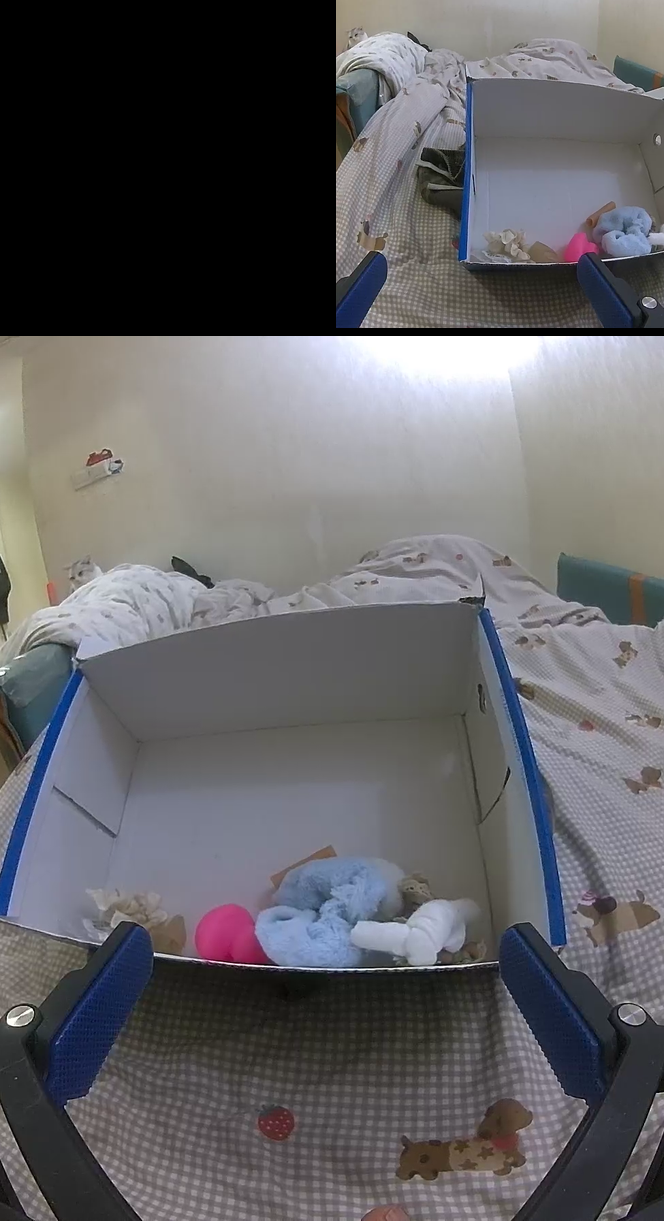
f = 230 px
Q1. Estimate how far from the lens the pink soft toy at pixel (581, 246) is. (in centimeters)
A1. 25.8 centimetres

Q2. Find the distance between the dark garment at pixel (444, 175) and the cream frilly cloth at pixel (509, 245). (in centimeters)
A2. 18.4 centimetres

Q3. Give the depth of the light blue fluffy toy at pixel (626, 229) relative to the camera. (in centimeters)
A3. 26.7 centimetres

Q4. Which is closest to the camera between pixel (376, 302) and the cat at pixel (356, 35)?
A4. pixel (376, 302)

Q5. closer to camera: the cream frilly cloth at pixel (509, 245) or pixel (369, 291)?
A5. pixel (369, 291)

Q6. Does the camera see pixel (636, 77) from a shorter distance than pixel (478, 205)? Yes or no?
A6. no

